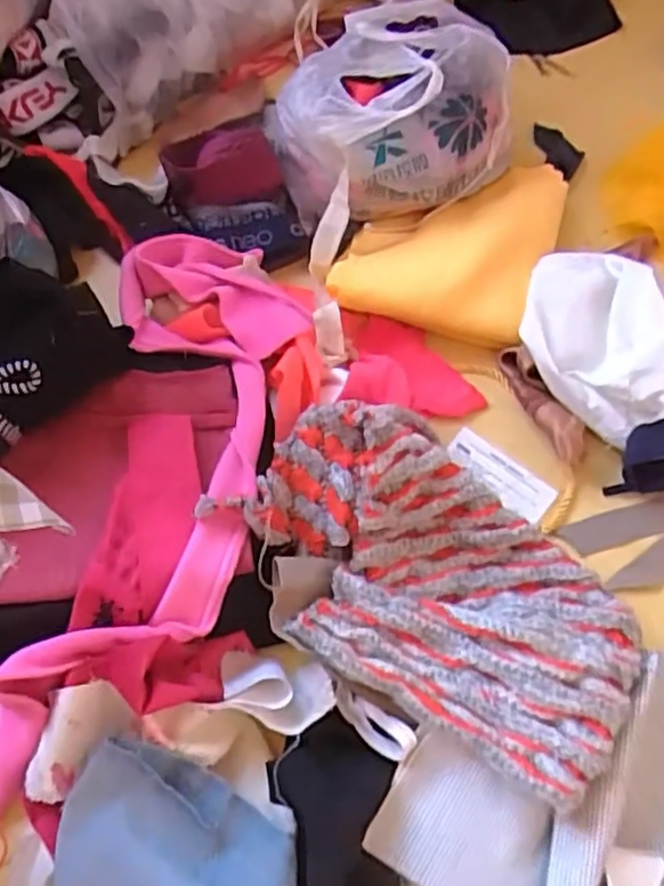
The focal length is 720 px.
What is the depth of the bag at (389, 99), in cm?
65.2
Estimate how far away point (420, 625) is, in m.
0.410
